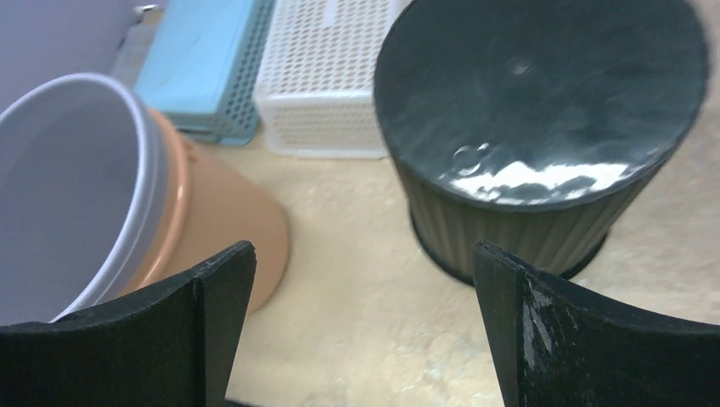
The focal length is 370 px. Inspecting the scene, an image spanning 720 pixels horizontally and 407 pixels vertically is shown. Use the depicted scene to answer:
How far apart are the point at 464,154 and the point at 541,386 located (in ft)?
0.454

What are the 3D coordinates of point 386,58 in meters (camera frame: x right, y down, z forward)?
(0.013, -0.100, 0.242)

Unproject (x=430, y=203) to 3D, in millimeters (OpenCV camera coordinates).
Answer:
(41, -4, 239)

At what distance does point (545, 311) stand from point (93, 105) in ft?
1.447

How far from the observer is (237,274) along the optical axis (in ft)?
0.419

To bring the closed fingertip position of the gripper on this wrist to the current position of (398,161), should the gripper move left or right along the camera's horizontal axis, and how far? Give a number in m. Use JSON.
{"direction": "right", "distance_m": 0.021}

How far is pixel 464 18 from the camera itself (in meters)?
0.232

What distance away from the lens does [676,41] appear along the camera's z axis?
192 millimetres

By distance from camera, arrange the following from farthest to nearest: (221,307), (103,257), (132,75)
(132,75) > (103,257) > (221,307)

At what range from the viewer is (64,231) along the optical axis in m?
0.429

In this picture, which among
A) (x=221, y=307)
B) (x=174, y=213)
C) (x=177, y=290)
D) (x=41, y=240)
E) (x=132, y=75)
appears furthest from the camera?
(x=132, y=75)

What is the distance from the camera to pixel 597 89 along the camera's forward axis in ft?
0.645

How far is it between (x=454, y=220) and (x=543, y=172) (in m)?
0.064

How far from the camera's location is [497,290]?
0.396 feet

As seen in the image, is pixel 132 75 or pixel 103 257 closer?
pixel 103 257

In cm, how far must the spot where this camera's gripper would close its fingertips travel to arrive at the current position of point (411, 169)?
8.1

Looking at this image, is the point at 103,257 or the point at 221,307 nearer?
the point at 221,307

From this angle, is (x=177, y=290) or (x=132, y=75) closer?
(x=177, y=290)

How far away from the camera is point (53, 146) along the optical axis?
394 millimetres

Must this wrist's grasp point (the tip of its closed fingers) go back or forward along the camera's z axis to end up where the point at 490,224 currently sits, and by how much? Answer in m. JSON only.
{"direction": "forward", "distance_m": 0.069}

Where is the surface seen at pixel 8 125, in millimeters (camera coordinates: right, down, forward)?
(-352, -83, 358)

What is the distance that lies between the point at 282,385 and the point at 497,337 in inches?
17.13

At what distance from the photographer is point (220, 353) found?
0.114m

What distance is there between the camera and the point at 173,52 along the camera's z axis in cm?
59.8

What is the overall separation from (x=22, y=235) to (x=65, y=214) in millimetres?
46

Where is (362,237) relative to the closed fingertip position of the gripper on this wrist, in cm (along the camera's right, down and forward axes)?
(-0.5, 2.3, 35.4)

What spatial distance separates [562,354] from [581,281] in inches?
15.26
